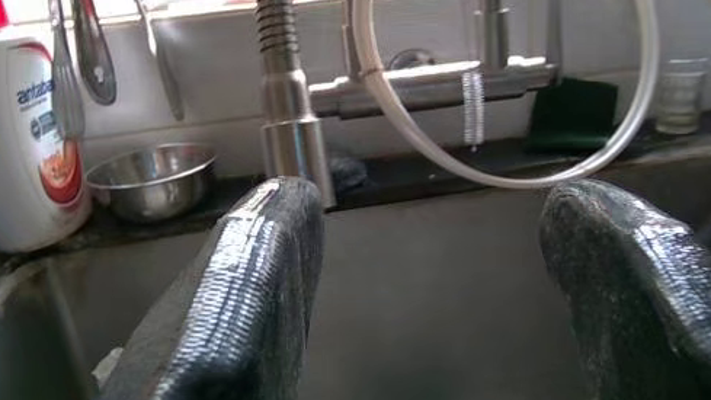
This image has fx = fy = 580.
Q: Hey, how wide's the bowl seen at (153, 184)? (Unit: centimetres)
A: approx. 8.2 cm
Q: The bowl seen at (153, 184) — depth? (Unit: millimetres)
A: approx. 380 mm
